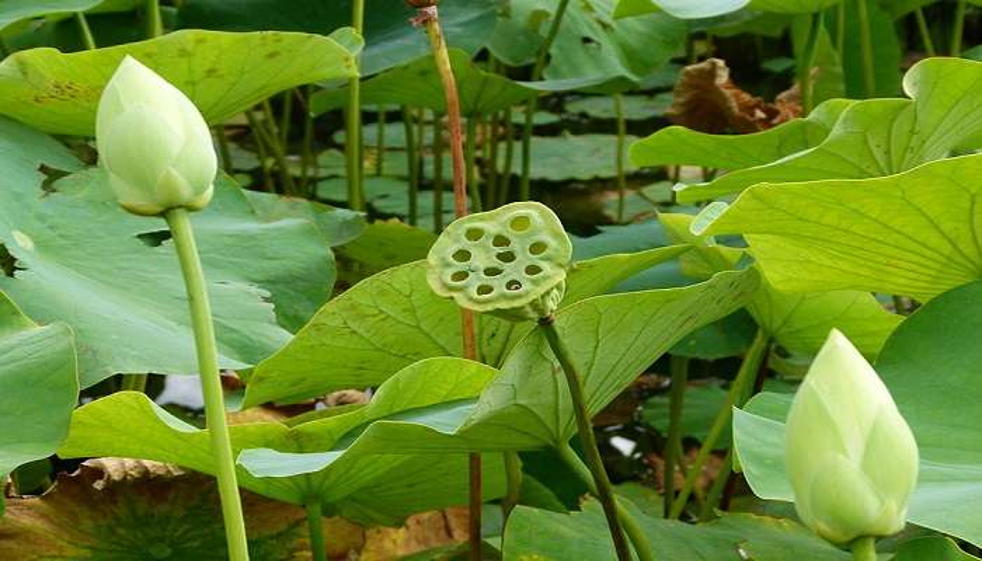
Distance of the large green lotus leaf at <539, 376> from camera < 0.5 m?
=> no
If I'm looking through this camera, how far away is the green stalk at <724, 415>? Roughly is fine. Answer in a sentence.
=> The distance from the camera to the green stalk at <724, 415> comes out to 1.8 m.
Looking at this photo, what's the depth of point <895, 434>? Roughly is fine. Tell me briefly.
=> Measured from the camera, point <895, 434> is 1.0 m away.
which one is more distant point <62, 393> or point <135, 352>
Use a full sentence.
=> Ranking point <62, 393> and point <135, 352> by depth, the farther comes out as point <135, 352>.
Camera distance of point <977, 432>? Roughly is fine. Use a full sentence.
=> The estimated depth of point <977, 432> from the camera is 1.3 m.
Measure the large green lotus leaf at <539, 376> to the green stalk at <724, 415>, straight line. Roughly is fine. Use a full sentence.
=> Measured in 3D, the distance from the large green lotus leaf at <539, 376> to the green stalk at <724, 415> is 0.6 m.
How far is it from point <895, 434> over to point <135, 352>? Roughly is fine. Tell me briefly.
=> Point <895, 434> and point <135, 352> are 0.7 m apart.
Quick check: how far is point <977, 432> from point <62, 393>? Roughly is fine. Tell me briefly.
=> The distance separating point <977, 432> and point <62, 393> is roughly 0.5 m.
